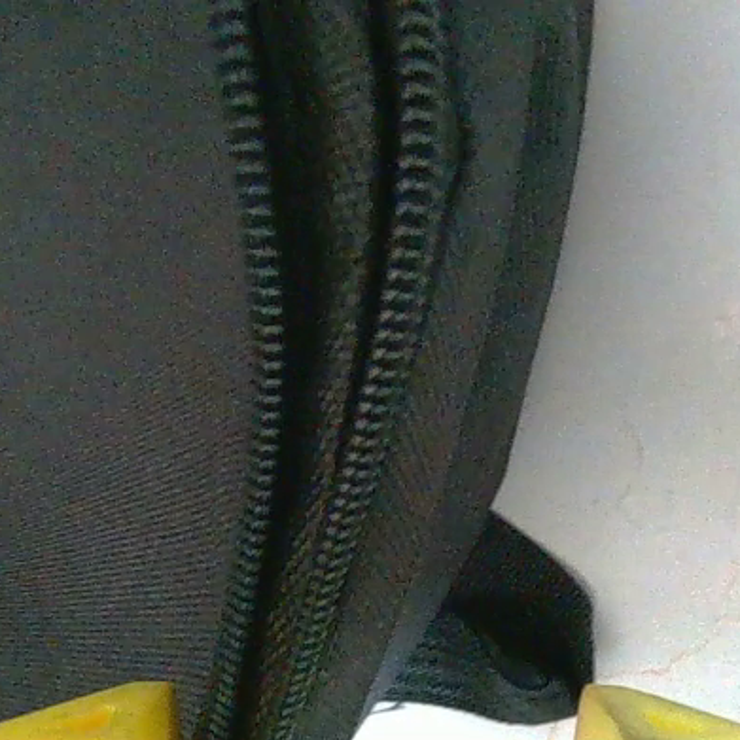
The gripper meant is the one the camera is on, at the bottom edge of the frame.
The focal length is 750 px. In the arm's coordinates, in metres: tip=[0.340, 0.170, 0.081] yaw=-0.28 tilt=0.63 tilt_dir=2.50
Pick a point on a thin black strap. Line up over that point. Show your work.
Thin black strap: at (506, 651)
Spot straight below the gripper: (570, 551)
Gap right in the image ≈ -0.011 m
Gap up in the image ≈ -0.023 m
Image right, in the arm's axes = (cos(yaw), sin(yaw)) = (cos(-0.28), sin(-0.28)) = (0.961, -0.276)
Image up, in the arm's axes = (-sin(yaw), cos(yaw)) = (0.276, 0.961)
Move = gap right × image right + gap up × image up = -0.011 × (0.961, -0.276) + (-0.023) × (0.276, 0.961) = (-0.017, -0.019) m
Target = tip + move = (0.340, 0.170) + (-0.017, -0.019) = (0.323, 0.151) m
Length of the move = √((-0.017)² + (-0.019)²) = 0.025 m
Lined up already (within 0.02 m)? 0.025 ≥ 0.02, so no
